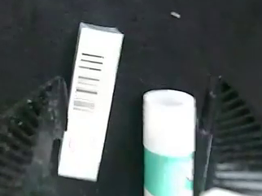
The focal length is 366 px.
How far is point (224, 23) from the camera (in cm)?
14.9
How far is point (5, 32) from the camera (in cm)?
14.1
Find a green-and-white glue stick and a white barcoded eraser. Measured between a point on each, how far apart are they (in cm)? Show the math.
Green-and-white glue stick: pixel (168, 169), depth ≈ 13.6 cm
White barcoded eraser: pixel (89, 99), depth ≈ 13.5 cm
Gap across the image ≈ 3.9 cm
Depth gap = 13.6 - 13.5 = 0.1 cm
Straight-line distance = sqrt(gap across the image^2 + depth gap^2) = sqrt(3.9^2 + 0.1^2) = 3.9 cm
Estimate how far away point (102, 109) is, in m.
0.136
